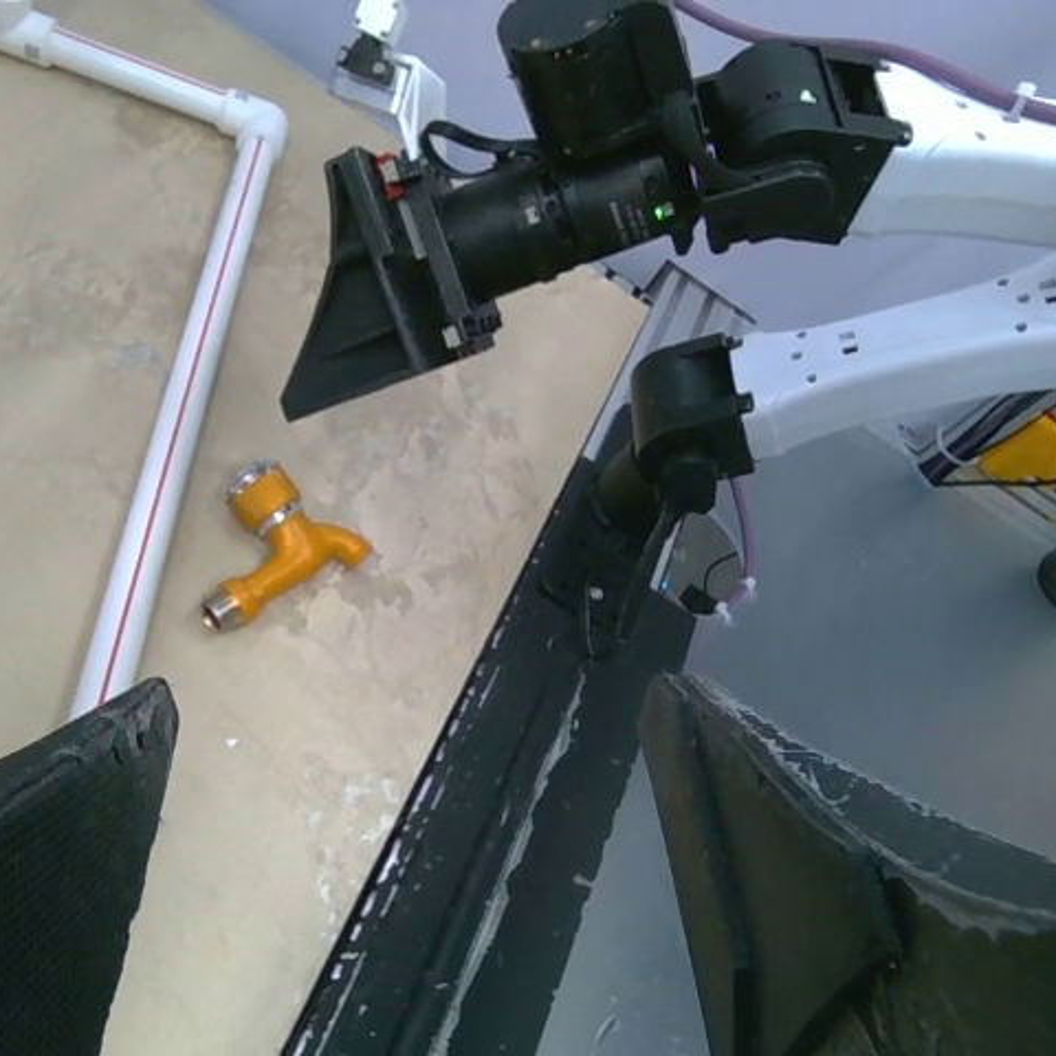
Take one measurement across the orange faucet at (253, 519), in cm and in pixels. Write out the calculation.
Physical span ≈ 6.8 cm
Edges: (234, 482), (289, 588)
Apparent span = √((289 - 234)² + (588 - 482)²) = 119 px
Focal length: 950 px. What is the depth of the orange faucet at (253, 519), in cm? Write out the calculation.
Distance = focal length × physical span / apparent span = 950 × 6.8 / 119 = 54.3 cm
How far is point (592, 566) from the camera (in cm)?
63.9
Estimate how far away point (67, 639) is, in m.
0.485
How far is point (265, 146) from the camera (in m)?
0.694
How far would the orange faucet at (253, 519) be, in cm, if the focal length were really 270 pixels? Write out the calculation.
Distance = focal length × physical span / apparent span = 270 × 6.8 / 119 = 15.4 cm
